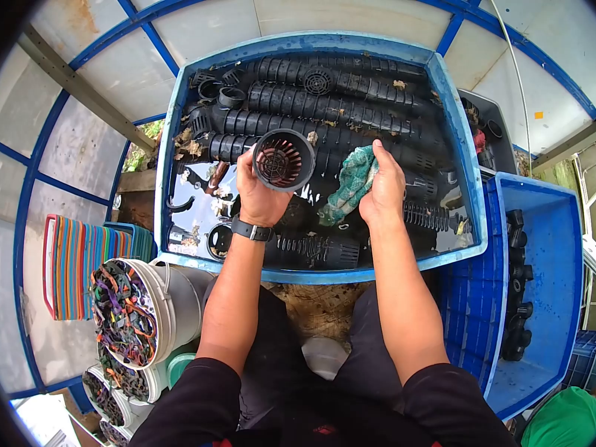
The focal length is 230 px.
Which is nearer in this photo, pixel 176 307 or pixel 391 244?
pixel 391 244

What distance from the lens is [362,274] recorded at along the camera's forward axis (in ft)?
1.40

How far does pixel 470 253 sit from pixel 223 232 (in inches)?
21.88

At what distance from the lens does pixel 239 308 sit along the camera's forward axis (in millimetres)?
317

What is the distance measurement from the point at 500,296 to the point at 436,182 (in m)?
0.34

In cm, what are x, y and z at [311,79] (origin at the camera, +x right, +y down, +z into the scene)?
(2.6, -33.3, 45.0)

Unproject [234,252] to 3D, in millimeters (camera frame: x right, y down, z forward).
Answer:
(-96, 44, 337)

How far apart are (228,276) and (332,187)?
281 mm

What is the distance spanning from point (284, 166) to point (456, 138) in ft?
1.53

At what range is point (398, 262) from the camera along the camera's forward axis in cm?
30.1

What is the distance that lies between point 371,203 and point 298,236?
195 millimetres

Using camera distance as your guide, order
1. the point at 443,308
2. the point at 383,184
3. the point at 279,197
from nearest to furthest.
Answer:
the point at 383,184, the point at 279,197, the point at 443,308

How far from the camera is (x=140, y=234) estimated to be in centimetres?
81.4

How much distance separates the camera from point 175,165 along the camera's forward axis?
523mm

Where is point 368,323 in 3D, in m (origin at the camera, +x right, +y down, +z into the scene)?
(0.131, 0.190, 0.387)

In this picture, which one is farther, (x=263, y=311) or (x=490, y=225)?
(x=490, y=225)

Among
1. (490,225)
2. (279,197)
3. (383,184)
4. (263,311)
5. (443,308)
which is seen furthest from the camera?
(443,308)

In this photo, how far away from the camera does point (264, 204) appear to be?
0.33 m

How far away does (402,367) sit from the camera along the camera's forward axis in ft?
0.92

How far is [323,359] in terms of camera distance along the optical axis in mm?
602

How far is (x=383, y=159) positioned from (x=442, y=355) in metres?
0.32

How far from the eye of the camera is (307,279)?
43.3 centimetres

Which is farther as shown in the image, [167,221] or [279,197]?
[167,221]
